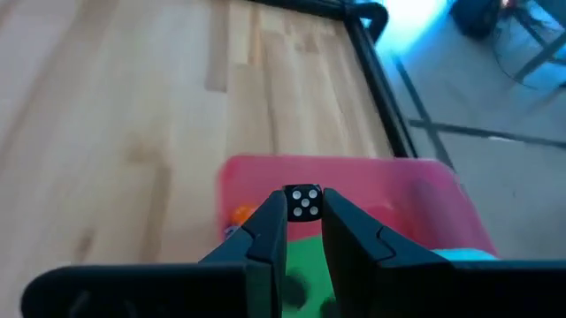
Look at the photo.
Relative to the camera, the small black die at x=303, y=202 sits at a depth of 103 mm.
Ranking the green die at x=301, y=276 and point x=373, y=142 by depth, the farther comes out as point x=373, y=142.
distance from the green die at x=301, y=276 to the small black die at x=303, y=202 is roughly 54 mm
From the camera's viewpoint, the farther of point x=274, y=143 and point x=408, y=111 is point x=408, y=111.
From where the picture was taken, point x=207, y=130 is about 274 mm away.
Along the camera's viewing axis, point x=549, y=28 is 2473 mm out.
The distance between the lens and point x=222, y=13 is 395 mm.
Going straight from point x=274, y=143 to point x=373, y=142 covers 117 mm.
